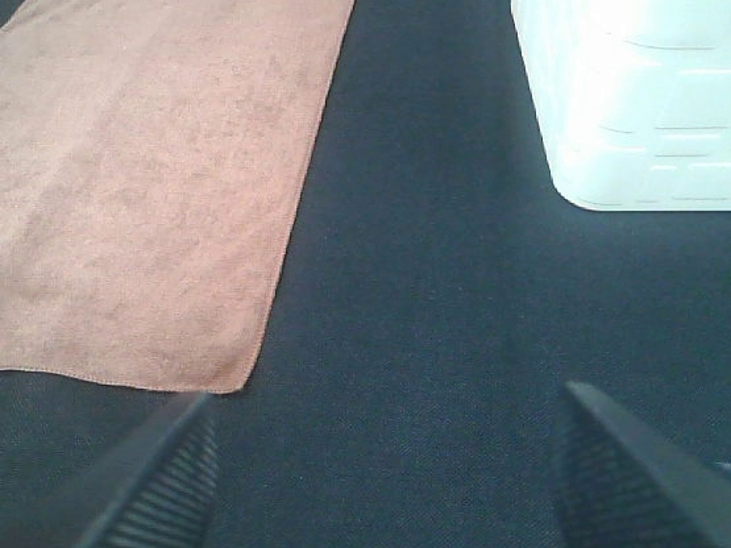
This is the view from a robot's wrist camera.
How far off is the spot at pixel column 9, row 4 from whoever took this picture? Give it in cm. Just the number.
59.5
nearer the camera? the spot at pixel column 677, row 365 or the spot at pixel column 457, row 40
spot at pixel column 677, row 365
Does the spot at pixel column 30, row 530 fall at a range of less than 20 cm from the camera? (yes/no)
yes
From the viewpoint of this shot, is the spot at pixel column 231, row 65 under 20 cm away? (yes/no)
no
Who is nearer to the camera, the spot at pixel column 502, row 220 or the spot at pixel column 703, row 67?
spot at pixel column 703, row 67
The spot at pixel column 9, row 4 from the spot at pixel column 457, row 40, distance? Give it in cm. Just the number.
39.9
